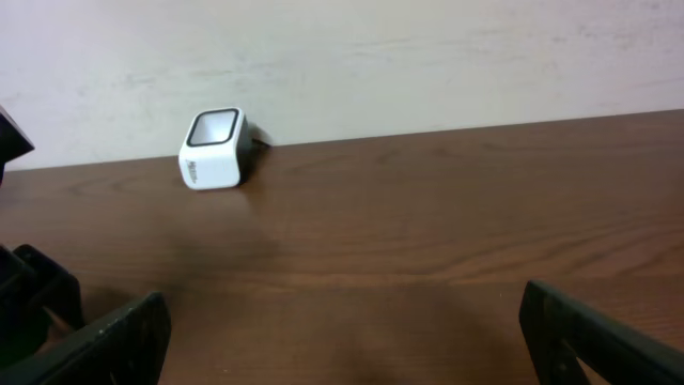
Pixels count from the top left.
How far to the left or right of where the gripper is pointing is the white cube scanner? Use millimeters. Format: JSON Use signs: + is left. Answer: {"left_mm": 172}
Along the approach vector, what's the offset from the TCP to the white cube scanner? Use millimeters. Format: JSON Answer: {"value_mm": 392}
